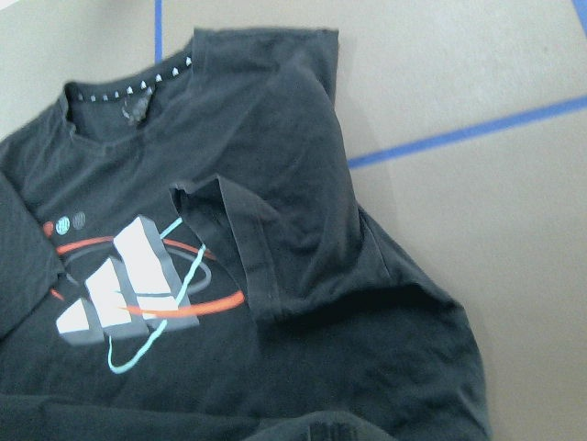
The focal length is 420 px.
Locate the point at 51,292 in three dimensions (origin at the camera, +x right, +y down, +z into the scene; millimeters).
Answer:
(-244, 74, 425)

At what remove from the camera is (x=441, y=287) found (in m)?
0.309

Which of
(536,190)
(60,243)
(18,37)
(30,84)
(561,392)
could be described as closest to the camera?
(561,392)

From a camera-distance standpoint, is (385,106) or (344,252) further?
(385,106)

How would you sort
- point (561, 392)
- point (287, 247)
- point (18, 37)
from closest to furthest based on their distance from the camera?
point (561, 392) < point (287, 247) < point (18, 37)

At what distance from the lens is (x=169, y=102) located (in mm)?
453

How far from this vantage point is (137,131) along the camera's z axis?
1.469 ft

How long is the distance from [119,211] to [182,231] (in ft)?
0.257

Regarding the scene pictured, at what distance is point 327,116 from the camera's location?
1.194 feet

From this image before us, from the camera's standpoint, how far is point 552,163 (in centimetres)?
30.6

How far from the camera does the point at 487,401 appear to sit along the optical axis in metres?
0.278

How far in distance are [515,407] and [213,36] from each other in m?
0.435

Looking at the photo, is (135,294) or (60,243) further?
(60,243)

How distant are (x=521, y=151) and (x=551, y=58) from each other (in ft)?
0.265

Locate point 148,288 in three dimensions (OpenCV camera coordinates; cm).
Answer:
(-13.6, 6.4, 39.4)

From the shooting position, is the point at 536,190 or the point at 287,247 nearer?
the point at 536,190

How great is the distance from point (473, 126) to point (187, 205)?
0.259 metres

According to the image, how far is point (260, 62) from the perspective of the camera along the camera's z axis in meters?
0.426

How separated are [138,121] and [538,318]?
405mm

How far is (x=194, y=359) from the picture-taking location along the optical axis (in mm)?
359

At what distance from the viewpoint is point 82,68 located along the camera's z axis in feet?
1.741

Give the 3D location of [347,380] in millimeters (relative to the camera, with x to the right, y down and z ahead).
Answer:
(38, 118, 311)

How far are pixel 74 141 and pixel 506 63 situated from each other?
0.446m
